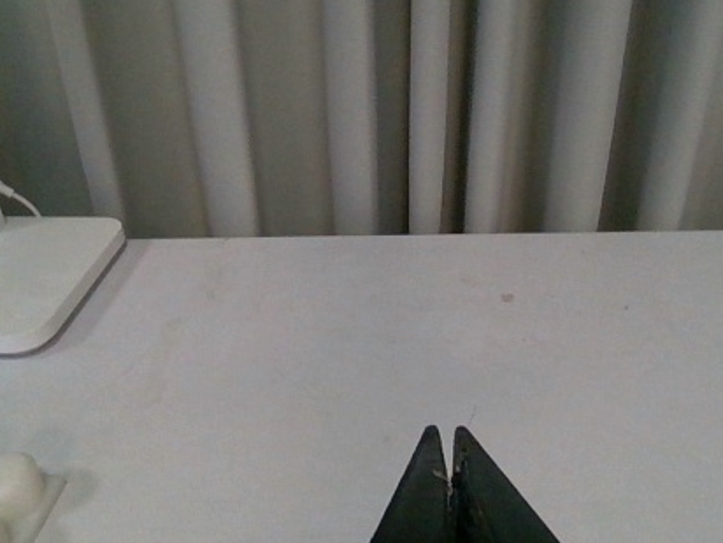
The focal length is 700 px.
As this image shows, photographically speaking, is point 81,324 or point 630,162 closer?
point 81,324

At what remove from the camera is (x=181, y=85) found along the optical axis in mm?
537

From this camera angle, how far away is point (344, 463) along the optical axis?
33.2cm

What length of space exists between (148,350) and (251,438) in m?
0.105

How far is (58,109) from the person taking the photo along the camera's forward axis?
54.8cm

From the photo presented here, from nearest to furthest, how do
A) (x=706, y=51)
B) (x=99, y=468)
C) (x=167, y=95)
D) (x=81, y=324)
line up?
(x=99, y=468) → (x=81, y=324) → (x=706, y=51) → (x=167, y=95)

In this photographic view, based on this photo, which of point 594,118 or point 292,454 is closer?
point 292,454

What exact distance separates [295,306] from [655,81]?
0.321m

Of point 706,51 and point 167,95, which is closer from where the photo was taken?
point 706,51

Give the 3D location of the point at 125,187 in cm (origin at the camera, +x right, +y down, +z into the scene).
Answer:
(-19.3, -6.9, 57.6)

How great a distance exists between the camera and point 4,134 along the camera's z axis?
56.5cm

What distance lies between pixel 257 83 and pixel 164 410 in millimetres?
277

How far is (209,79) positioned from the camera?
519 millimetres

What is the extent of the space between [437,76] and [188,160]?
0.212 metres

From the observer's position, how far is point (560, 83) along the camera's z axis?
0.518 m

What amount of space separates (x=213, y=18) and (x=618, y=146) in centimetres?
32.9

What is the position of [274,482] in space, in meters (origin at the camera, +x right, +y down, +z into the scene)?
(-0.040, 0.098, 0.324)

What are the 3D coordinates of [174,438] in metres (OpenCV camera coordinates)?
(-0.094, 0.084, 0.350)

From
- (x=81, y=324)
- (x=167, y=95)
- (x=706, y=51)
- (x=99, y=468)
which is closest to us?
(x=99, y=468)

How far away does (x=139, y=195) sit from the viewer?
0.586 m

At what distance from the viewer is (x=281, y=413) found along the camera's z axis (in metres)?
0.364

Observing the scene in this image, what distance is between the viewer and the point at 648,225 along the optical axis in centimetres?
56.4

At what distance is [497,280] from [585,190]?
12.5 centimetres
